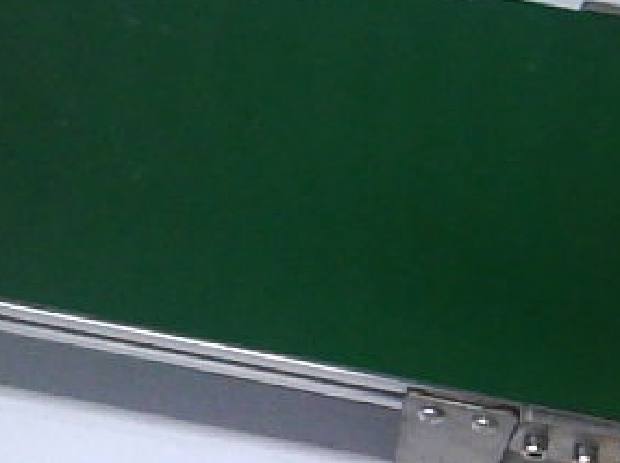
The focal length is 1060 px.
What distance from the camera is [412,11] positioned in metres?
0.370

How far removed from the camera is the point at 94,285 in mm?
319

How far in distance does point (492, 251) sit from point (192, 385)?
0.123m

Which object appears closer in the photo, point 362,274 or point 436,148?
point 362,274

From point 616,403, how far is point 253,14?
17.9cm

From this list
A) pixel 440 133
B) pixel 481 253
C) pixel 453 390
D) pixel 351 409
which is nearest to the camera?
pixel 453 390

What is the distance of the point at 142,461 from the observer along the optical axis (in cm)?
36.5

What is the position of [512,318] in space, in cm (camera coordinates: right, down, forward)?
(6.0, 2.6, 31.0)

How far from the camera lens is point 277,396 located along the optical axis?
375 mm

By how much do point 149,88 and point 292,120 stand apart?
0.158 ft

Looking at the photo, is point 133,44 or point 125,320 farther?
point 133,44

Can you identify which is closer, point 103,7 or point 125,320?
point 125,320

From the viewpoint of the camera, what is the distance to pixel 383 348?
30.6cm

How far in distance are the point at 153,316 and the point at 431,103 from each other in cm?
11.4

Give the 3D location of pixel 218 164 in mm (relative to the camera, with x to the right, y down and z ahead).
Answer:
(-28, -21, 341)

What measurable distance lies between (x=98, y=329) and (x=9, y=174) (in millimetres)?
60

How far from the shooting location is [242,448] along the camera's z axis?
14.43 inches

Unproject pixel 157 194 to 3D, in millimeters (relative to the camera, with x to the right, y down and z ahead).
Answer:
(-47, -11, 335)

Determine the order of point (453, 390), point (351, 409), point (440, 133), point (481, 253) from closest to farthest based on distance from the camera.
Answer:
1. point (453, 390)
2. point (481, 253)
3. point (440, 133)
4. point (351, 409)

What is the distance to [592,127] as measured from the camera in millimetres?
344

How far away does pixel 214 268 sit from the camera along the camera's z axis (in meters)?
0.321

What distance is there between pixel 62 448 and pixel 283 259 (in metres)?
0.110

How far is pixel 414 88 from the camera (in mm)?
354
